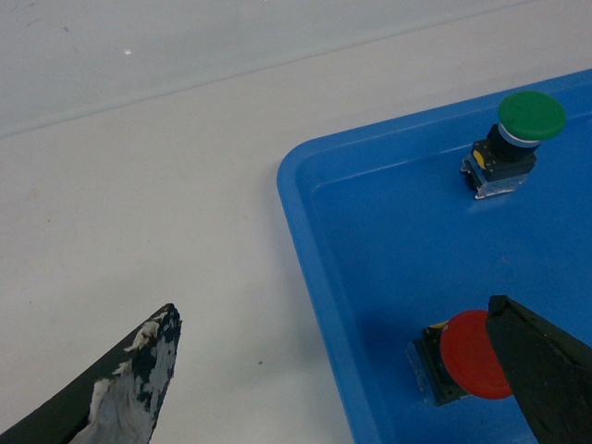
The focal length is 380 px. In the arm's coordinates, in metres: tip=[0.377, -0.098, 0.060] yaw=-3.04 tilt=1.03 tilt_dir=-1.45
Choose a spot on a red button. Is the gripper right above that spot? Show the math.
Red button: at (463, 328)
Going straight down, the gripper lands at: (332, 377)
Gap right in the picture ≈ 0.061 m
Gap up in the picture ≈ 0.014 m
Picture right, in the arm's axes = (cos(yaw), sin(yaw)) = (cos(-3.04), sin(-3.04)) = (-0.995, -0.101)
Picture up, in the arm's axes = (-sin(yaw), cos(yaw)) = (0.101, -0.995)
Move = gap right * picture right + gap up * picture up = 0.061 * (-0.995, -0.101) + 0.014 * (0.101, -0.995) = (-0.059, -0.020) m
Goal = tip + move = (0.377, -0.098) + (-0.059, -0.020) = (0.318, -0.118) m
Length of the move = sqrt((-0.059)^2 + (-0.020)^2) = 0.062 m
Lined up (within 0.02 m)? 0.062 >= 0.02, so no
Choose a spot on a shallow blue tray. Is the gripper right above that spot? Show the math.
Shallow blue tray: at (400, 250)
Going straight down, the gripper lands at: (332, 377)
Gap right in the picture ≈ 0.054 m
Gap up in the picture ≈ 0.090 m
Picture right, in the arm's axes = (cos(yaw), sin(yaw)) = (cos(-3.04), sin(-3.04)) = (-0.995, -0.101)
Picture up, in the arm's axes = (-sin(yaw), cos(yaw)) = (0.101, -0.995)
Move = gap right * picture right + gap up * picture up = 0.054 * (-0.995, -0.101) + 0.090 * (0.101, -0.995) = (-0.045, -0.095) m
Goal = tip + move = (0.377, -0.098) + (-0.045, -0.095) = (0.332, -0.193) m
Length of the move = sqrt((-0.045)^2 + (-0.095)^2) = 0.105 m
Lined up (within 0.02 m)? 0.105 >= 0.02, so no
